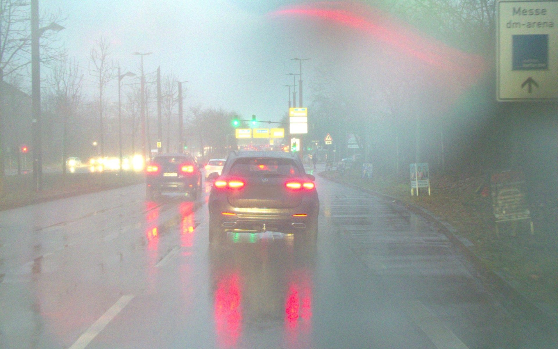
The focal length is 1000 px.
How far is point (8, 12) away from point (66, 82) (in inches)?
418

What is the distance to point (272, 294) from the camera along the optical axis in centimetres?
1592

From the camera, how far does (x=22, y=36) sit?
32.0 metres

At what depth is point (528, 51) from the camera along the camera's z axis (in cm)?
1650

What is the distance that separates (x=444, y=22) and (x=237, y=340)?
20.6 feet

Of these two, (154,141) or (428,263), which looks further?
(154,141)

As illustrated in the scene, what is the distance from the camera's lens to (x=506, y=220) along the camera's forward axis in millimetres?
16672

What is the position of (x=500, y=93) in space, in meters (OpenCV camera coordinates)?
(3.74, -1.29, 16.68)

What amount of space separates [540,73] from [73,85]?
2888 cm

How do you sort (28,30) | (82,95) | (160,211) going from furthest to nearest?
(82,95) > (28,30) > (160,211)

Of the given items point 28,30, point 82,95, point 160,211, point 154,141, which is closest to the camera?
point 160,211

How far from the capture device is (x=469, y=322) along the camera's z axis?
656 inches

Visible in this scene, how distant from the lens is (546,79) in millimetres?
16470

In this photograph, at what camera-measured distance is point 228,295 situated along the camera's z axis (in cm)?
1583

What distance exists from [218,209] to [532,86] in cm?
558

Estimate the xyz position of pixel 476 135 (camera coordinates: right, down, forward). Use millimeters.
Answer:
(3351, -599, 16761)

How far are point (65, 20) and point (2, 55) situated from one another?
7.38 ft

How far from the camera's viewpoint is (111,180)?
168 feet

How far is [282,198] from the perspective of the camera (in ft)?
52.2

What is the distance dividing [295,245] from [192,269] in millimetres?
1697

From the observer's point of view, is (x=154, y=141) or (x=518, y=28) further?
(x=154, y=141)

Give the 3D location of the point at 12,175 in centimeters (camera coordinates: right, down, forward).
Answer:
(-843, 15, 3171)
